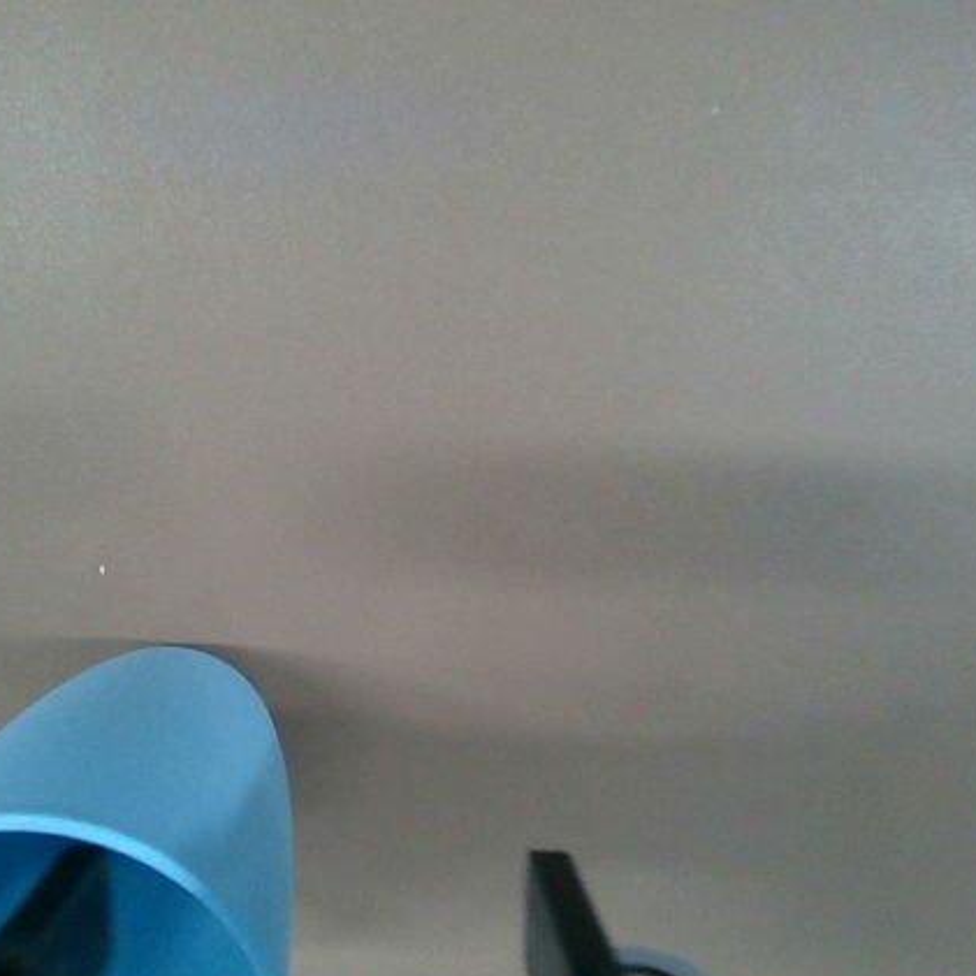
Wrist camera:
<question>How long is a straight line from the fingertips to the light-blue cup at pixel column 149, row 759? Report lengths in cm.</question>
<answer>4.0</answer>
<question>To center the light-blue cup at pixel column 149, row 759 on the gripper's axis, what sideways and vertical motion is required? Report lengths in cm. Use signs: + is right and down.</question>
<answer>[-3.3, -2.2]</answer>
